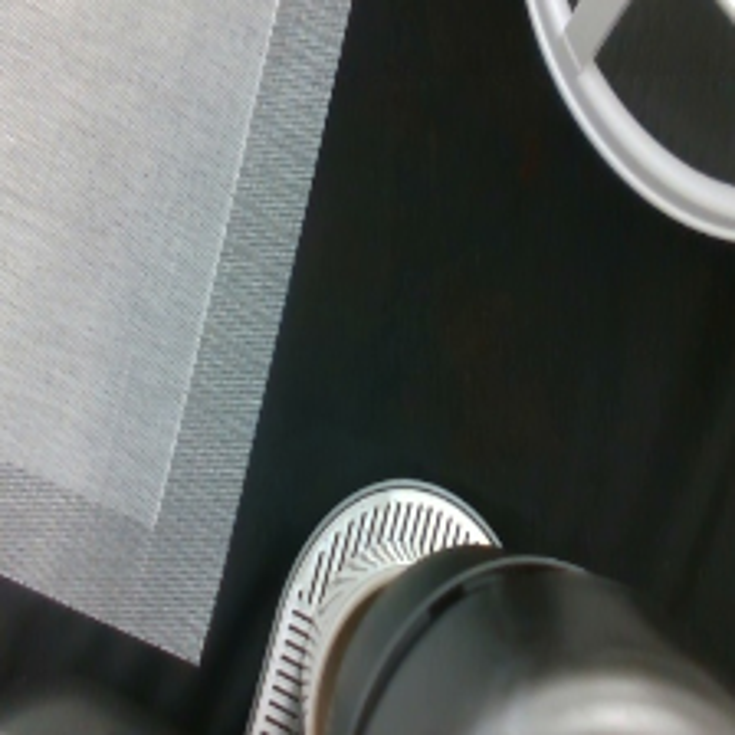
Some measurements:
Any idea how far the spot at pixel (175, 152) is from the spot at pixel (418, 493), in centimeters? About 19.7 cm.
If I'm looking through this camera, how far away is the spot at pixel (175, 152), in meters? About 0.480 m.
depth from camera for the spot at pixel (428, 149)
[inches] About 19.4 in.
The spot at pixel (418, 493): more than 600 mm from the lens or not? No.
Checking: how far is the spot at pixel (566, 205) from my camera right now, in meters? About 0.498 m.
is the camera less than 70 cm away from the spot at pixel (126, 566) Yes.
